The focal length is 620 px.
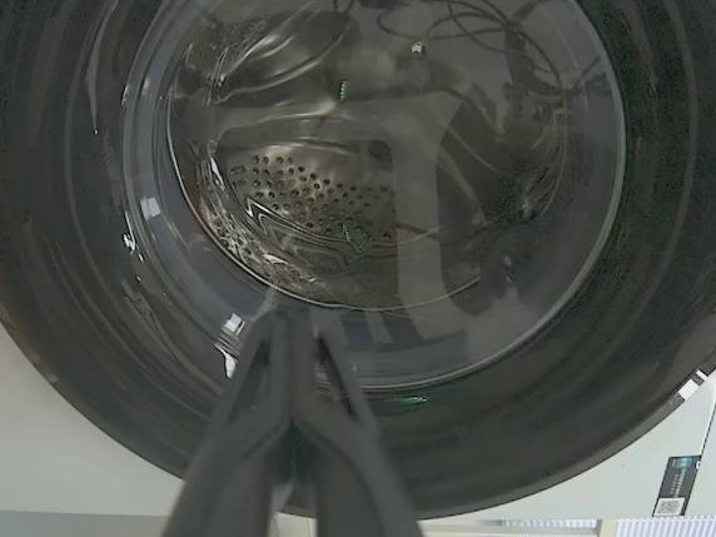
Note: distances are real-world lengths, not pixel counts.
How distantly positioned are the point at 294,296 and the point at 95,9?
0.725ft

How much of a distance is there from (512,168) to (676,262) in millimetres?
99

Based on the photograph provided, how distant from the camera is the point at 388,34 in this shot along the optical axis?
334 millimetres

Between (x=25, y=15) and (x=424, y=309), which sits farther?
(x=424, y=309)

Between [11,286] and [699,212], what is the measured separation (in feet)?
1.25

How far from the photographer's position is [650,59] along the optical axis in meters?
0.30

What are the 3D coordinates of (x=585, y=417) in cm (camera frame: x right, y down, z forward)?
(13.5, 8.9, 38.4)

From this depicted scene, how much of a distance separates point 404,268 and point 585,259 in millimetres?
108

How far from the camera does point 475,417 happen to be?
40.1 cm

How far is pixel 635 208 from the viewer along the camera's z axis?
1.117ft

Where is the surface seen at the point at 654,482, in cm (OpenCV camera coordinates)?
(21.6, 15.6, 47.5)

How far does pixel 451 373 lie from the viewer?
1.325ft

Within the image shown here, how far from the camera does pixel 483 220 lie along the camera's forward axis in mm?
380

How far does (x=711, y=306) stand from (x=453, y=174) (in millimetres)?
153

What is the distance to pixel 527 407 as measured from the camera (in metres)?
0.39

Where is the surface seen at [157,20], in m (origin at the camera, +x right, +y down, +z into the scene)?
(-0.105, -0.130, 0.304)

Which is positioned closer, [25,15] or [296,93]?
[25,15]

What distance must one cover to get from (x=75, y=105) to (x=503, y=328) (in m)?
0.28

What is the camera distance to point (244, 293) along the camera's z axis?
1.361ft

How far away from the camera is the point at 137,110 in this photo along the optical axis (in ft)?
1.11
